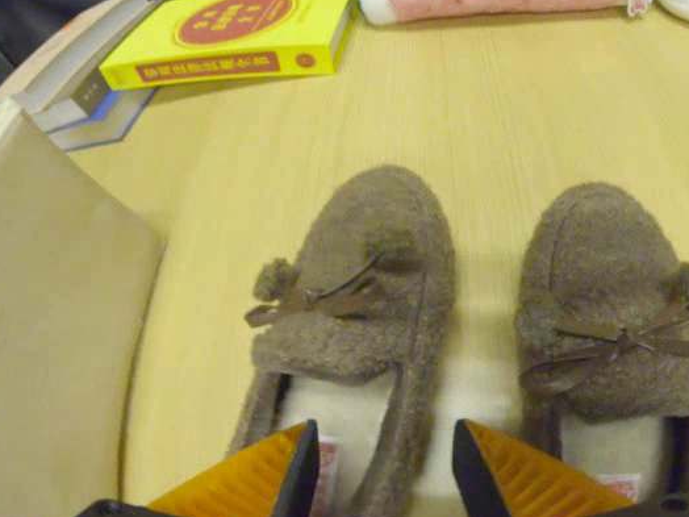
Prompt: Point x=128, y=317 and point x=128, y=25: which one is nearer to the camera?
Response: point x=128, y=317

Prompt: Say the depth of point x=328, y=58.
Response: 34.5 cm

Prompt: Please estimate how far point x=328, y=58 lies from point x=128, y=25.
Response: 33.3 cm

